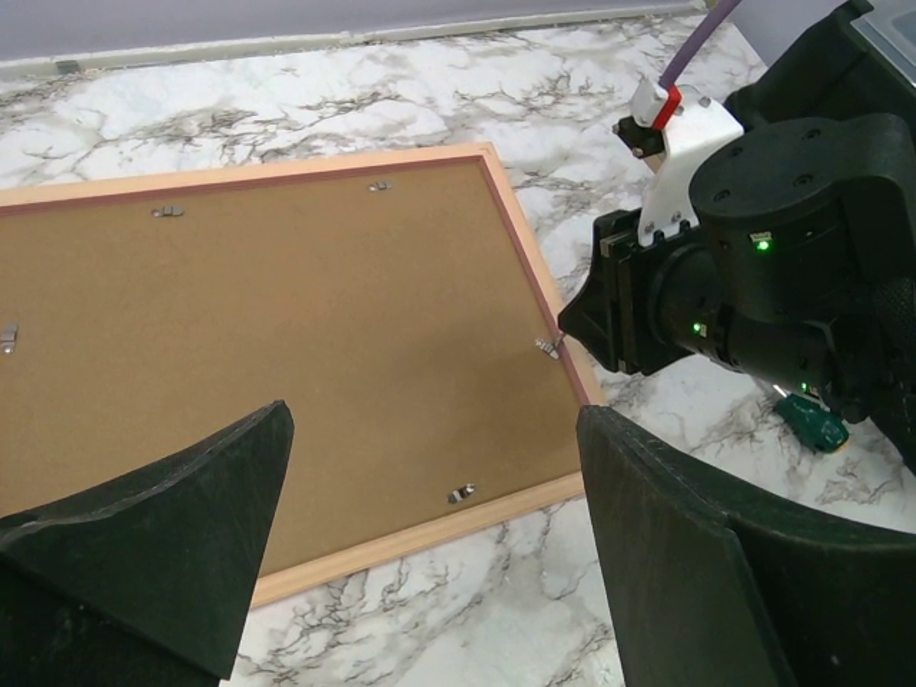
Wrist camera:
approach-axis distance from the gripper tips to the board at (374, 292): 247 mm
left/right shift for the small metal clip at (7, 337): 303 mm to the left
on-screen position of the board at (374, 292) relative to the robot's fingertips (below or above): above
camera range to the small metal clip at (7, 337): 378 mm
